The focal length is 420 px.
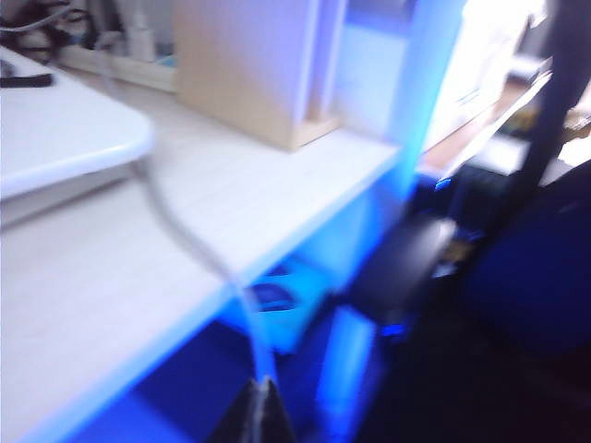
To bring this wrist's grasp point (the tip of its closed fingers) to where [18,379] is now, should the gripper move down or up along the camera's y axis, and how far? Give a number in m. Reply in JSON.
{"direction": "down", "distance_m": 0.051}

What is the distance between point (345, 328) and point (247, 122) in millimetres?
466

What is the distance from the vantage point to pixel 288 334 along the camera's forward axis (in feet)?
2.077

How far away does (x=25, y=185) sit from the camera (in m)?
0.302

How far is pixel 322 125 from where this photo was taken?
0.545 m

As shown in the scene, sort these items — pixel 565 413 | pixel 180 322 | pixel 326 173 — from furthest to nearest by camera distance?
pixel 565 413 → pixel 326 173 → pixel 180 322

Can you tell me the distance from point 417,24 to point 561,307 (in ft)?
1.449

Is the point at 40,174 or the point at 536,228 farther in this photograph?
the point at 536,228

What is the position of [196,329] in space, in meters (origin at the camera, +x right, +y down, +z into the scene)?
(-0.078, 0.078, 0.306)

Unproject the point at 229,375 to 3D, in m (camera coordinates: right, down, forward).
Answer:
(-0.127, 0.262, 0.721)

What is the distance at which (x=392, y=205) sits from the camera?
61.5cm

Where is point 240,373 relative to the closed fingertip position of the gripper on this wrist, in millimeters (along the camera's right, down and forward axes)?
(-96, 214, 606)

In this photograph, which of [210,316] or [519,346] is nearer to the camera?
[210,316]

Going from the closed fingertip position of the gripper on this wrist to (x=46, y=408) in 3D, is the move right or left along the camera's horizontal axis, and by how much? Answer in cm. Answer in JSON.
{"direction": "left", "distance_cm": 13.0}

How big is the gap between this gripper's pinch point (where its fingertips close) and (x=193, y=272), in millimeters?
240

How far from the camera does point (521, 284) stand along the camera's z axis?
0.622m

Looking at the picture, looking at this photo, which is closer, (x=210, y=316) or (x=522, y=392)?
(x=210, y=316)

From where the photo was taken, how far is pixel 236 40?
1.593ft

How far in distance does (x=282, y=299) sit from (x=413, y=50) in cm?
41.0

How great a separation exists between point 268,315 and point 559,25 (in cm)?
59.8

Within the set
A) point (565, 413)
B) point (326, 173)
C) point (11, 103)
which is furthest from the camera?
point (565, 413)

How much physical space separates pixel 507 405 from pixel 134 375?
0.525m

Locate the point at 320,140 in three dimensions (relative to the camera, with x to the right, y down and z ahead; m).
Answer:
(0.023, -0.106, 0.544)

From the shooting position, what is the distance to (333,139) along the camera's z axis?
549 mm

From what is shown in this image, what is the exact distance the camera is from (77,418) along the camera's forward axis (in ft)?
0.788

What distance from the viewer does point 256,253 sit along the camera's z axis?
35.2 cm

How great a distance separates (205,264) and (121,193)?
12.1 centimetres
